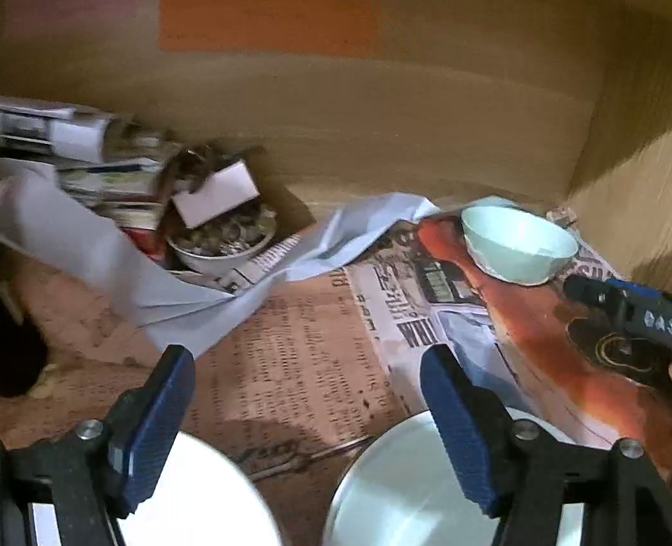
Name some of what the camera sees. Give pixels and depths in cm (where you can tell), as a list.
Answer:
- pale green plate [411, 532]: 20.4 cm
- small mint bowl [513, 243]

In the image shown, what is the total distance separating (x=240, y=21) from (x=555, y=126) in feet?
1.30

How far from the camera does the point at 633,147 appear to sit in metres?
0.36

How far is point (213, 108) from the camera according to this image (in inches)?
13.81

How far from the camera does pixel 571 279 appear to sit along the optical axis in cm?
24.0

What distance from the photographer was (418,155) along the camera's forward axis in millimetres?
429

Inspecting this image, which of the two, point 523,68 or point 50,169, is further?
point 523,68

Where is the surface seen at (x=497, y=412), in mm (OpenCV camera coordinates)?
(39, 34, 84)

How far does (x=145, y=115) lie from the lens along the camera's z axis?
33.7 cm

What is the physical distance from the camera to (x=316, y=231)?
0.38 meters

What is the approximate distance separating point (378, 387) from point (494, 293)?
0.605 ft

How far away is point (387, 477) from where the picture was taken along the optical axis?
0.712ft

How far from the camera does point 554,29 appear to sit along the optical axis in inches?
13.43

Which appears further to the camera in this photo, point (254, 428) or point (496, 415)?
point (254, 428)

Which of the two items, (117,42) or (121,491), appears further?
(117,42)

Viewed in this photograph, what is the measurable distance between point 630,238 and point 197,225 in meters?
0.49

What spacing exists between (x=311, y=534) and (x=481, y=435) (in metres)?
0.18

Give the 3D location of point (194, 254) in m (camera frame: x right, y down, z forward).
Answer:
(-0.126, -0.016, 0.335)
